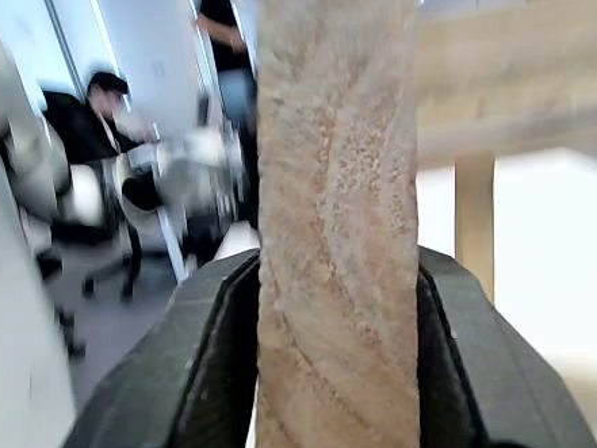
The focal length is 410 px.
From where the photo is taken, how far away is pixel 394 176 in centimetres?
7.8

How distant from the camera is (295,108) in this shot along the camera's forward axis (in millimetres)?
81

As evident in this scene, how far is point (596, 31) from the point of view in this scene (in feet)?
0.44

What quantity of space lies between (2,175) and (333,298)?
366 mm

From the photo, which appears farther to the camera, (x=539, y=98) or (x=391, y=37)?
(x=539, y=98)

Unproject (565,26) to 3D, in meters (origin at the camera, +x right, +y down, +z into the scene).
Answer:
(0.089, -0.066, 0.134)

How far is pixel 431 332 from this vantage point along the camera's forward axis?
2.78 inches

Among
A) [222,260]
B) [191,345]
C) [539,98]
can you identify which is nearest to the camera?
[191,345]

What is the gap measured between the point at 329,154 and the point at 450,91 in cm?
8.9

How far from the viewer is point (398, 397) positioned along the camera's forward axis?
7.4cm

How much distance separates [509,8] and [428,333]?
120 mm

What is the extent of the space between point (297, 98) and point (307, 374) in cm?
5.2

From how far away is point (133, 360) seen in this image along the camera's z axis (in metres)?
0.07

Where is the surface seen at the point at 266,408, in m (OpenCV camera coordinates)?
(-0.006, 0.034, 0.076)

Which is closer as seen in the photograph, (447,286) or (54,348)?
(447,286)

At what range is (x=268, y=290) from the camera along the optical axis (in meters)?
0.08

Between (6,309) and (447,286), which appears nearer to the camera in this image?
(447,286)

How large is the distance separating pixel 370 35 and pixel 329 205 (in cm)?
3.3

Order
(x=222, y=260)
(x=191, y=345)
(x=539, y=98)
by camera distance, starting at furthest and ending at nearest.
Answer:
1. (x=539, y=98)
2. (x=222, y=260)
3. (x=191, y=345)

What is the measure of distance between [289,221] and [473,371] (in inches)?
1.60

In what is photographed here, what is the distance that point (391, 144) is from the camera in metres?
0.08

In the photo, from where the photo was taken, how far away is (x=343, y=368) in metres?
0.07

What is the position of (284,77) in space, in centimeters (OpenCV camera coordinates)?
(-0.3, -2.8, 8.1)
